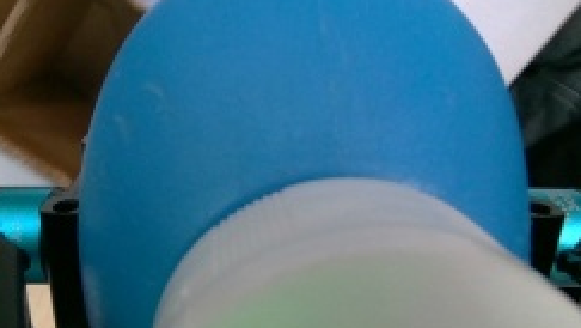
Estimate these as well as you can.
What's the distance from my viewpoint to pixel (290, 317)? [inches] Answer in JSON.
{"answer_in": 2.3}
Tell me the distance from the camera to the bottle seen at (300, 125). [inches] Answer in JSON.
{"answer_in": 3.2}
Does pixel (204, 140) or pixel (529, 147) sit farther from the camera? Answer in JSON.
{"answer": "pixel (529, 147)"}
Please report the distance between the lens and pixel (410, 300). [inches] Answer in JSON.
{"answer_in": 2.3}
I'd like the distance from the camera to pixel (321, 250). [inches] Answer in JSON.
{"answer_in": 2.6}
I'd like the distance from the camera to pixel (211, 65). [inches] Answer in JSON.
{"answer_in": 3.3}
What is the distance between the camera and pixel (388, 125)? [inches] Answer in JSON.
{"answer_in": 3.3}
